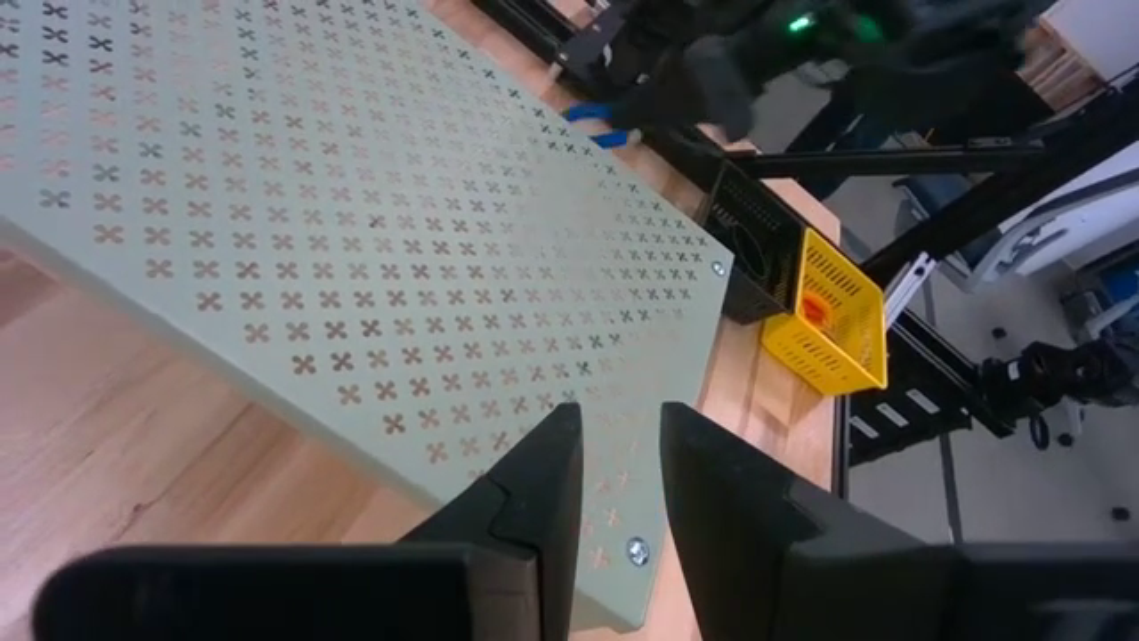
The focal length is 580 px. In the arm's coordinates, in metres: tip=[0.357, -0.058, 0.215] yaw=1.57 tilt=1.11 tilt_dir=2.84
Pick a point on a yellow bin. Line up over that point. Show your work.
Yellow bin: at (801, 332)
Where the gripper would land: (455, 553)
Error right in the image ≈ 0.321 m
Error up in the image ≈ 0.265 m
Image right, in the arm's axes = (cos(yaw), sin(yaw)) = (cos(1.57), sin(1.57)) = (0.001, 1.000)
Image up, in the arm's axes = (-sin(yaw), cos(yaw)) = (-1.000, 0.001)
Move = error right · image right + error up · image up = 0.321 · (0.001, 1.000) + 0.265 · (-1.000, 0.001) = (-0.265, 0.321) m
New position = tip + move = (0.357, -0.058) + (-0.265, 0.321) = (0.092, 0.263) m
Distance to move = √((-0.265)² + 0.321²) = 0.416 m
Lined up already (within 0.02 m)? 0.416 ≥ 0.02, so no
